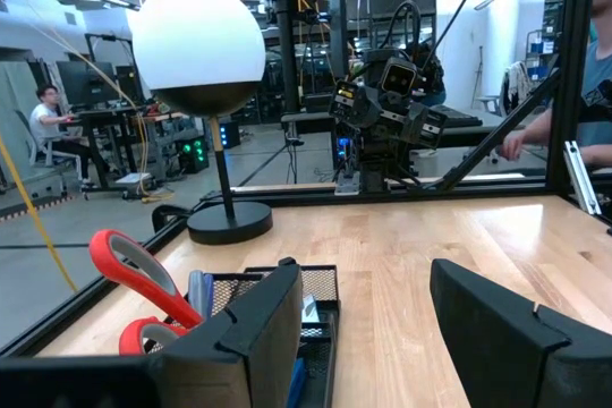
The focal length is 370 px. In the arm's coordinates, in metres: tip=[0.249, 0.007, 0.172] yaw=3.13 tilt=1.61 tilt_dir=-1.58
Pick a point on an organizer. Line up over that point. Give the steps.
Organizer: pixel (232, 283)
Spot straight below the gripper: below the picture
Offset right in the picture ≈ -0.095 m
Offset up in the picture ≈ 0.161 m
Picture right, in the arm's axes = (cos(yaw), sin(yaw)) = (cos(3.13), sin(3.13)) = (-1.000, 0.012)
Picture up, in the arm's axes = (-sin(yaw), cos(yaw)) = (-0.012, -1.000)
Move = offset right × picture right + offset up × picture up = -0.095 × (-1.000, 0.012) + 0.161 × (-0.012, -1.000) = (0.093, -0.162) m
New position = tip + move = (0.249, 0.007) + (0.093, -0.162) = (0.342, -0.155) m
Length of the move = √(0.093² + (-0.162)²) = 0.187 m
Lined up to begin with (within 0.02 m)? 0.187 ≥ 0.02, so no
